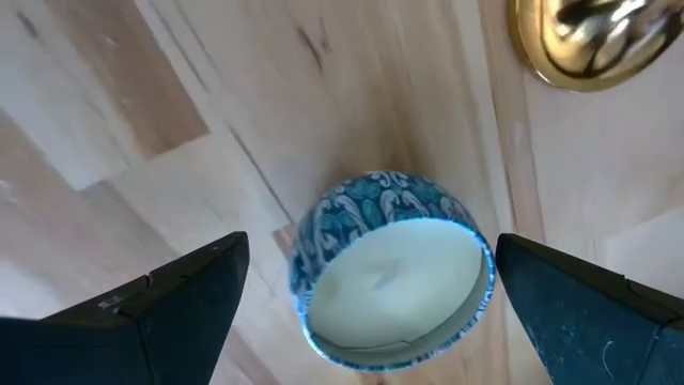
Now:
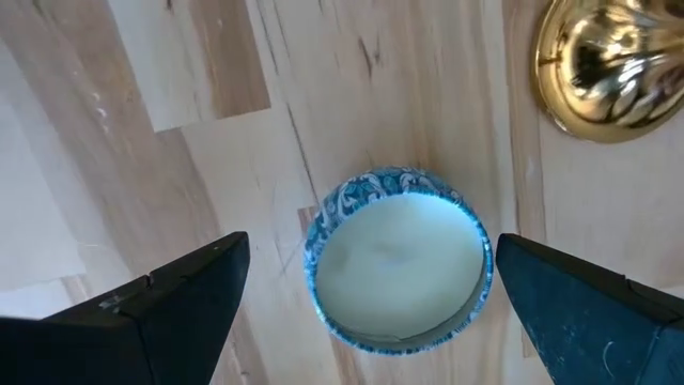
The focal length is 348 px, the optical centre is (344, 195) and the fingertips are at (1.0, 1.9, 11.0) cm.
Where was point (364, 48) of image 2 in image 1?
[307, 38]
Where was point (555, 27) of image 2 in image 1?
out of view
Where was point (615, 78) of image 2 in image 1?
[605, 17]
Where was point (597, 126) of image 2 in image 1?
[581, 80]
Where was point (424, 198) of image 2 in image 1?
[414, 222]
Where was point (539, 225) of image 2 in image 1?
[531, 190]
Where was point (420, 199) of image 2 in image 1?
[409, 224]
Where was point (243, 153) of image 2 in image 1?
[191, 189]
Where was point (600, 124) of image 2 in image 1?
[583, 78]
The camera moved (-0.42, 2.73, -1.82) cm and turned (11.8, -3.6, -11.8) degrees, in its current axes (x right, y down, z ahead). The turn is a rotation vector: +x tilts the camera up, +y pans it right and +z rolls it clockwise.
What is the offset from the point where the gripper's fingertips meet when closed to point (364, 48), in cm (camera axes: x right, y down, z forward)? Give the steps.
Same point in image 1: (307, 38)
Lens distortion: small
With the camera's turn undone = (307, 38) rotated by (-11.8, 3.6, 11.8) degrees = (354, 116)
Parallax in y = 116 − 48 = 68 px
Pixels from centre = 116 − 195 = -79 px
Depth = (focal length × move down − pixels from centre × move ahead) ÷ parallax = (348 × 2.73 − (-79) × (-1.82)) ÷ 68 = (950.04 − 143.78) ÷ 68 = 806.26 ÷ 68 = 11.9 cm
Right of the camera = (x − centre x) × depth ÷ focal length = (364 − 344) × 11.9 ÷ 348 = 0.7 cm
Down from the camera = (y − centre y) × depth ÷ focal length = (48 − 195) × 11.9 ÷ 348 = -5.0 cm
Offset = (right, down, depth) − fingertips = (0.7, -5.0, 11.9) − (1.0, 1.9, 11.0) = (-0.3, -6.9, 0.9) cm
Between the fingers? no
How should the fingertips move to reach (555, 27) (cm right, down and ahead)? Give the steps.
Same point in image 1: out of view, so can't triangulate
Depth by eye ≈ 11.9 cm
Right of the camera = (x − centre x) × depth ÷ focal length = (555 − 344) × 11.9 ÷ 348 = 7.2 cm
Down from the camera = (y − centre y) × depth ÷ focal length = (27 − 195) × 11.9 ÷ 348 = -5.7 cm
Offset = (right, down, depth) − fingertips = (7.2, -5.7, 11.9) − (1.0, 1.9, 11.0) = (6.2, -7.6, 0.9) cm
Between the fingers? no
